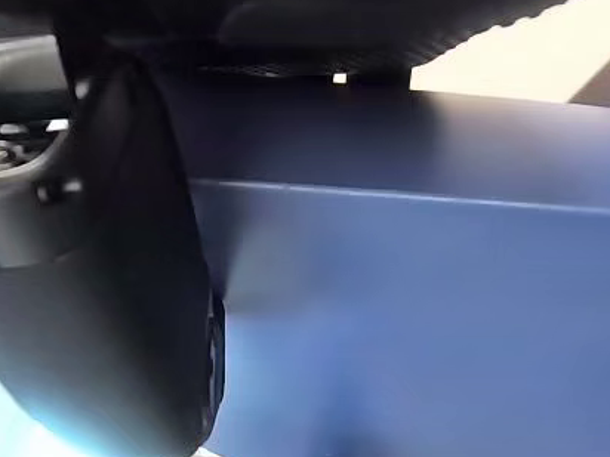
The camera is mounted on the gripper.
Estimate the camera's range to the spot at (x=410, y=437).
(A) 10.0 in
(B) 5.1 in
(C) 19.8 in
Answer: (B) 5.1 in
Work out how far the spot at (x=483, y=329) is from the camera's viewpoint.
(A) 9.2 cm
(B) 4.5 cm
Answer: (A) 9.2 cm
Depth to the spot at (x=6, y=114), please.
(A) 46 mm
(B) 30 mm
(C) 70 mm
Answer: (A) 46 mm
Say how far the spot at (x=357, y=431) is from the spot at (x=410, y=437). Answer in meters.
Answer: 0.014 m
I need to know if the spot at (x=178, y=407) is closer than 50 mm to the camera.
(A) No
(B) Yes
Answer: (A) No
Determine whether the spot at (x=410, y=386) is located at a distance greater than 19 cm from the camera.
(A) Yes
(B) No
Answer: (B) No
